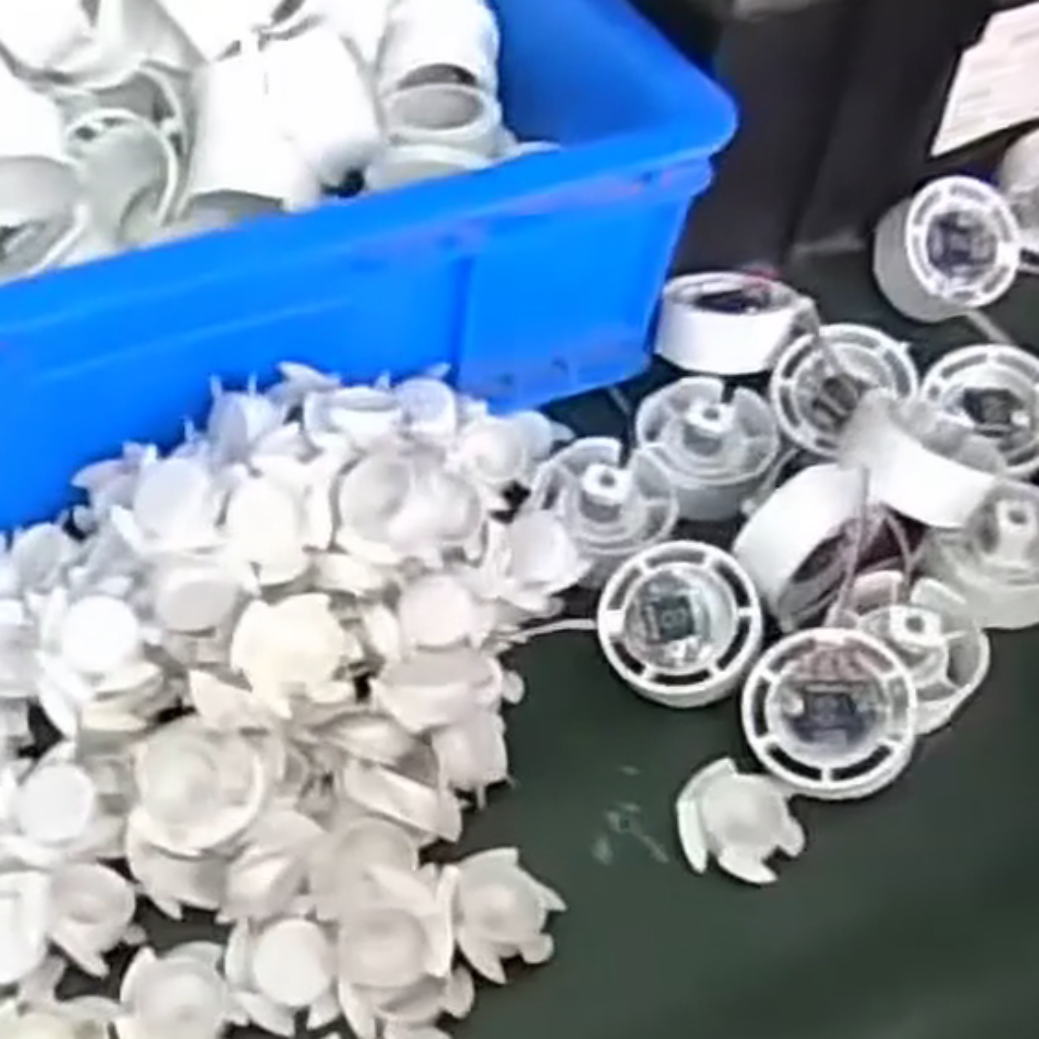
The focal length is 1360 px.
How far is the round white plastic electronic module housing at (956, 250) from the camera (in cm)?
58.3
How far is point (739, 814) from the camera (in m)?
0.449
